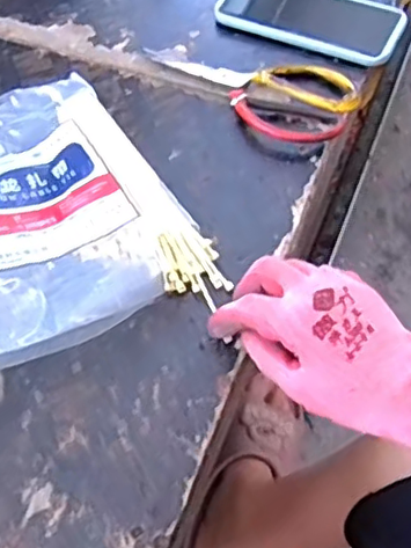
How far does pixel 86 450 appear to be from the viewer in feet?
1.40

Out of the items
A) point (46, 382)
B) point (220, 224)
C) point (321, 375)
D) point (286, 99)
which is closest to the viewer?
point (321, 375)

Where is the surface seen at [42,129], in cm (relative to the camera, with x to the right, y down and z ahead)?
(-13.0, -11.6, 55.0)

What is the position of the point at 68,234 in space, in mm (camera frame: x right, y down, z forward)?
(-94, -28, 480)

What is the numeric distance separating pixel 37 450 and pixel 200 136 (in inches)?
10.47

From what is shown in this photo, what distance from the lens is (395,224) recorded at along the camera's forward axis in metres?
1.15

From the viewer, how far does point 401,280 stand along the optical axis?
1092 mm

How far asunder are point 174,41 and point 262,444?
0.42 meters

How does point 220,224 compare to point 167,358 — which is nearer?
point 167,358

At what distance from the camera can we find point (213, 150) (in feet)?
1.79

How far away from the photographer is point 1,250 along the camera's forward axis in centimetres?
46.3

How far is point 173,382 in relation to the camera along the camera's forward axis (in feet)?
1.47

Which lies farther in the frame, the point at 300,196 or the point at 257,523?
the point at 257,523

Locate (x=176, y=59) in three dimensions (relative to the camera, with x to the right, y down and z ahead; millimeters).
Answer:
(-26, -192, 603)

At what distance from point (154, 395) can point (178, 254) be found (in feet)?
0.32

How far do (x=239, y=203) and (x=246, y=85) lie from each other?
0.397 feet

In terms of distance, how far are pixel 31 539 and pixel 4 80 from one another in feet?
1.24

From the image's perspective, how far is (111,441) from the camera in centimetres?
42.9

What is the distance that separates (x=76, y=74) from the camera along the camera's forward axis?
0.59 metres

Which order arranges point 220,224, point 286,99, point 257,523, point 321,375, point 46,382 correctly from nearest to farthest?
point 321,375 → point 46,382 → point 220,224 → point 286,99 → point 257,523

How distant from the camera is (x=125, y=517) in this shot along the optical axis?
1.329 ft

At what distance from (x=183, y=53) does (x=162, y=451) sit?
354 mm
